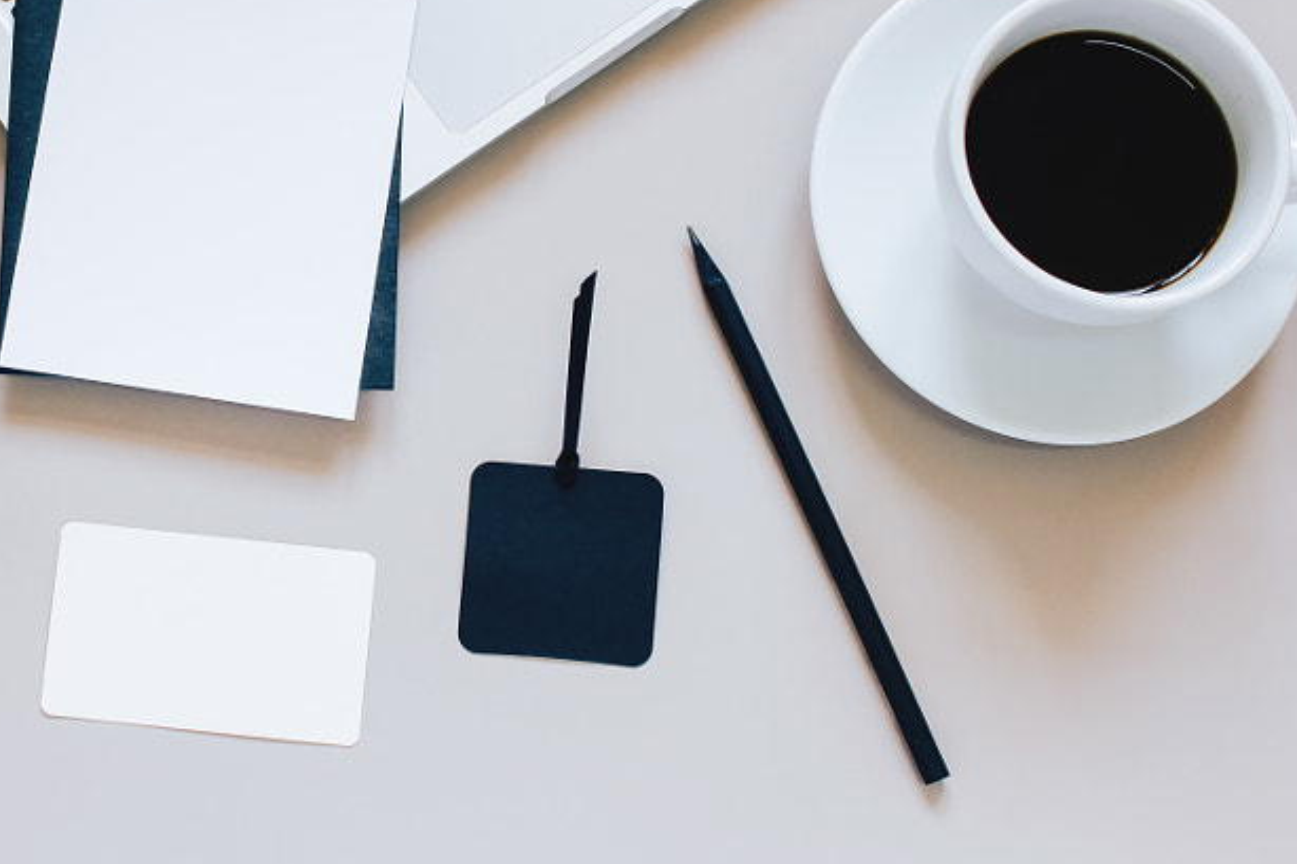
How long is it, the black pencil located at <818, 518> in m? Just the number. 0.17
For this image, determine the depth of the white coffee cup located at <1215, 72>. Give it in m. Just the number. 0.56
